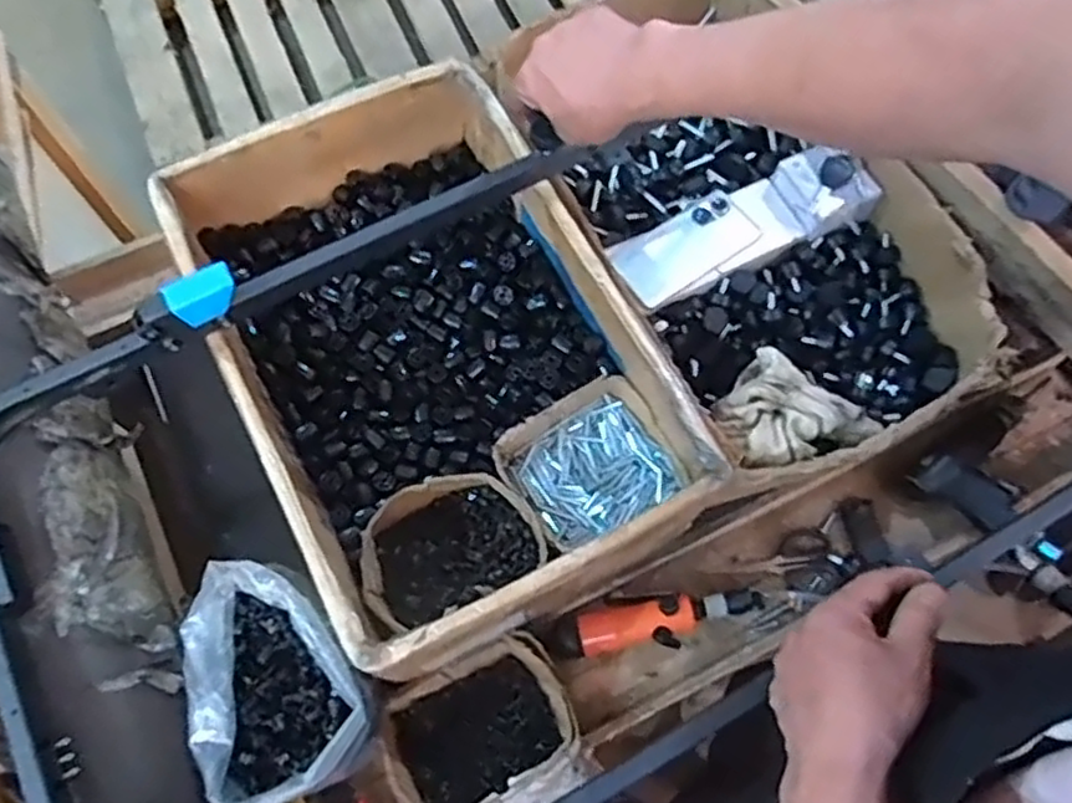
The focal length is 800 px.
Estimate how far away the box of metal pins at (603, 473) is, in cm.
80.1
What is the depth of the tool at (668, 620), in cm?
81.9
